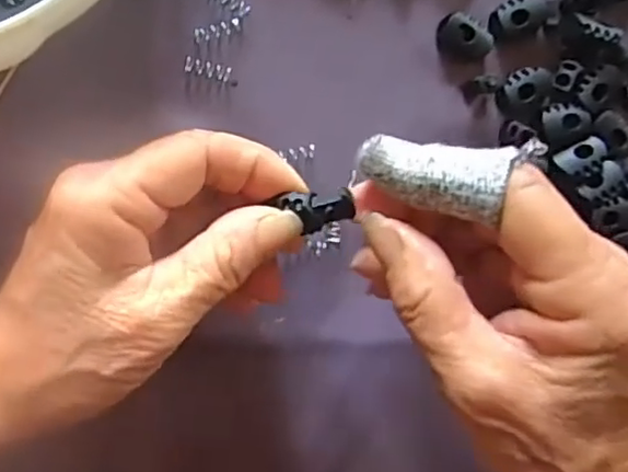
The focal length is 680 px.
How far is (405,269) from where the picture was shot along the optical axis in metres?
0.216

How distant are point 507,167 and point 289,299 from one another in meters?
0.115

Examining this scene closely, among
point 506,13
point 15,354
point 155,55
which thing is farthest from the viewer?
point 506,13

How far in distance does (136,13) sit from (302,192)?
0.320 feet

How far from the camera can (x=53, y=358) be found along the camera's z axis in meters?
0.194

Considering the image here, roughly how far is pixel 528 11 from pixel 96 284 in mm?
206

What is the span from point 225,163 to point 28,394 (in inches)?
3.54

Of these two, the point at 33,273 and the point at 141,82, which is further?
the point at 141,82

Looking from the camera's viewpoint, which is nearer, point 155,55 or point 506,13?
point 155,55

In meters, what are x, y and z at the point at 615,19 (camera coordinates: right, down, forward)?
(0.131, -0.096, 0.310)

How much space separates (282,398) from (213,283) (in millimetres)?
92

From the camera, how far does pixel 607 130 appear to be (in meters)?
0.307

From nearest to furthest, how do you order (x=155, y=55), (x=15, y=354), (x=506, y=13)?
(x=15, y=354) < (x=155, y=55) < (x=506, y=13)

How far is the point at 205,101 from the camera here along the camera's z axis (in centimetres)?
26.5

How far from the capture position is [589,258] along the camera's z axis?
7.75 inches

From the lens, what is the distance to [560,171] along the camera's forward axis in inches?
11.84

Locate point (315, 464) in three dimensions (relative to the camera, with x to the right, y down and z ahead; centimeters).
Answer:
(-0.1, 9.2, 29.6)

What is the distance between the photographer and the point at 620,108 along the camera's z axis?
0.314 m

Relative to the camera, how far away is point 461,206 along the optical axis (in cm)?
20.7

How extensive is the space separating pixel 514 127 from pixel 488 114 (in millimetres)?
12

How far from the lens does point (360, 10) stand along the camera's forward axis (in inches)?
10.87

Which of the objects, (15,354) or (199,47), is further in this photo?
(199,47)

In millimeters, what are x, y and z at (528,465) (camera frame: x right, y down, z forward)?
(60, 64, 216)
